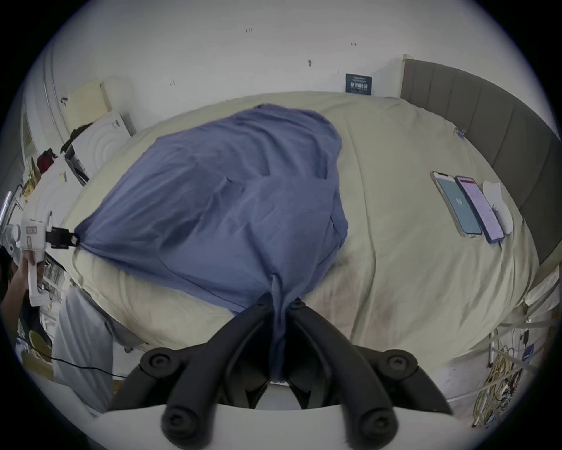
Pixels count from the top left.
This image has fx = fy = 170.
What is the depth value of point column 309, row 128 in cm?
About 29.5 cm
Are the camera and point column 400, row 108 separated by more than 20 cm? Yes or no?
Yes
How far back from the lens is point column 414, row 273 in cm?
About 13.9 cm
Of point column 223, row 192 and point column 196, row 129, which has the smaller depth?
Point column 223, row 192
So how far away from us is point column 390, row 325 in this picture in cm?
About 11.6 cm
Between point column 309, row 128 and point column 196, row 129, what's the distance in cm?
About 33.7 cm
What's the z-distance of point column 229, row 122 from the camera in cm?
About 37.0 cm
